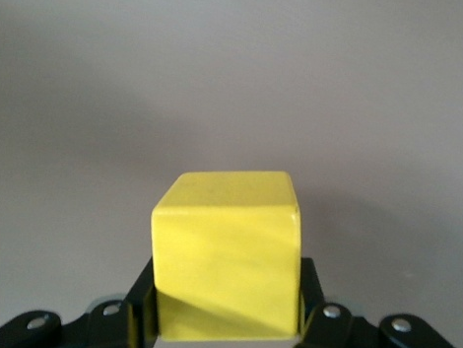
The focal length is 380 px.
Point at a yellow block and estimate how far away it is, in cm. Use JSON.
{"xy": [225, 227], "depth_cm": 13.1}
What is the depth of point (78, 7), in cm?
29.6
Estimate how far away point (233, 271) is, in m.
0.13
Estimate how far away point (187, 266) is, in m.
0.13
